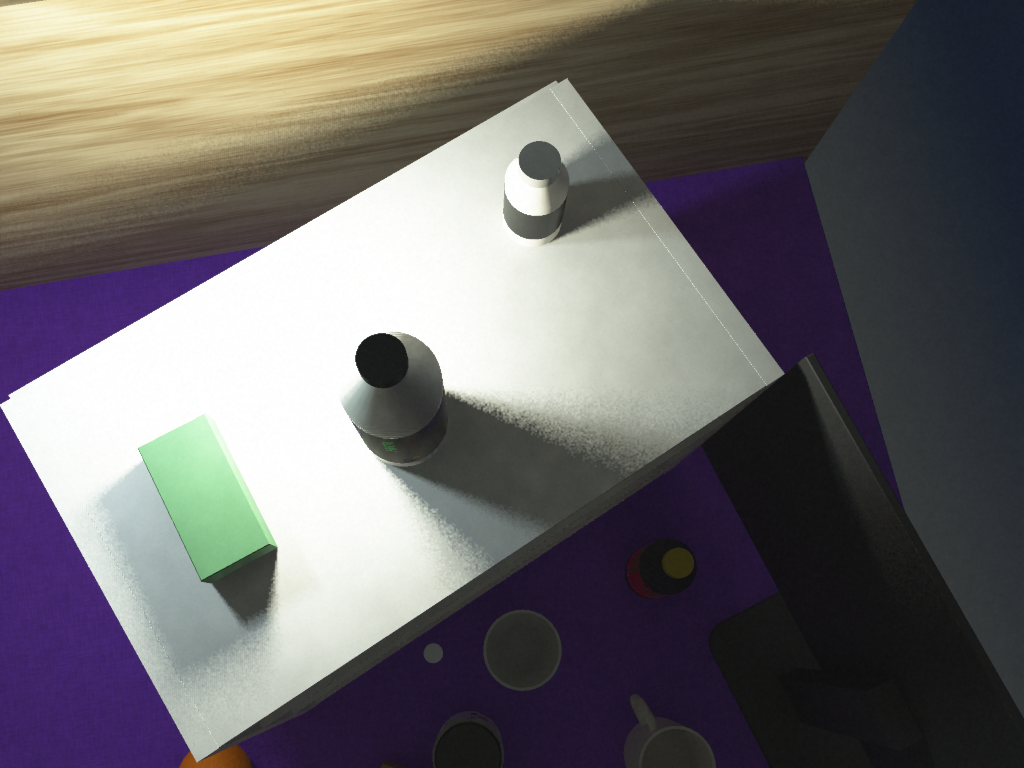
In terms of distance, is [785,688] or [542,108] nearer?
[542,108]

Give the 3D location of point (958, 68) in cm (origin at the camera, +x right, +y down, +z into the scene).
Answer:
(94.3, -66.7, 208.9)

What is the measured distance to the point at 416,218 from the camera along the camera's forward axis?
78.8 cm

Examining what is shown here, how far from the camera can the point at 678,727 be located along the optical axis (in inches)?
40.15

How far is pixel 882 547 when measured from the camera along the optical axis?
77.5cm

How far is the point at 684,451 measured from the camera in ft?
3.410

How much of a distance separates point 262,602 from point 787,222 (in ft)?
2.830

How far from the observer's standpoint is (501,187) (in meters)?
0.797

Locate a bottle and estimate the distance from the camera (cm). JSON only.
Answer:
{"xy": [394, 397], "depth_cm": 59.3}

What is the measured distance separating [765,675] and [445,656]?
367mm

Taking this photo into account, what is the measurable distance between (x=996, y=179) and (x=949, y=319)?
1.081ft

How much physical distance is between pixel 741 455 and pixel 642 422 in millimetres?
280

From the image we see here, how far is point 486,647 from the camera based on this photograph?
1.047m

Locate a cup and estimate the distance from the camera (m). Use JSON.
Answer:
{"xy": [522, 650], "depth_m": 1.135}

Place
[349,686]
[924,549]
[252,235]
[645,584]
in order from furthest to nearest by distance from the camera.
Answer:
1. [252,235]
2. [349,686]
3. [645,584]
4. [924,549]

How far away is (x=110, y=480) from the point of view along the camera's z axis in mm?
730

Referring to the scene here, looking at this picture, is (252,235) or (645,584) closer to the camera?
(645,584)

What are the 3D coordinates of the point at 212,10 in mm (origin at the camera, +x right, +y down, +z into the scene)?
(-240, -300, 793)

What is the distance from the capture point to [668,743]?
3.660 feet
